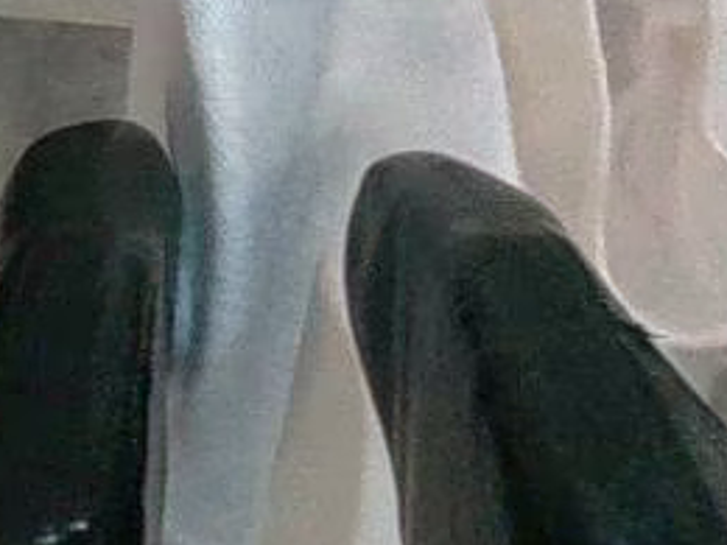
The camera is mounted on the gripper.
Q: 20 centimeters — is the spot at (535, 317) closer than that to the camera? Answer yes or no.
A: Yes
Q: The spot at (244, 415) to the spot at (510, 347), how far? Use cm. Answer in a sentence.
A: From the spot at (244, 415) to the spot at (510, 347) it is 3.7 centimeters.
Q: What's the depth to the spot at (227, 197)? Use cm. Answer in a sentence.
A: Seen from the camera, the spot at (227, 197) lies at a depth of 9.4 centimeters.
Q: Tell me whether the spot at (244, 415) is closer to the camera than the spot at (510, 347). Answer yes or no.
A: No
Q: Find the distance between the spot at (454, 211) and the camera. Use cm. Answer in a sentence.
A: From the viewpoint of this photo, the spot at (454, 211) is 8.5 centimeters away.
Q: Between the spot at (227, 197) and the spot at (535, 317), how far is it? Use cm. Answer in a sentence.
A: Between the spot at (535, 317) and the spot at (227, 197), the distance is 3.2 centimeters.
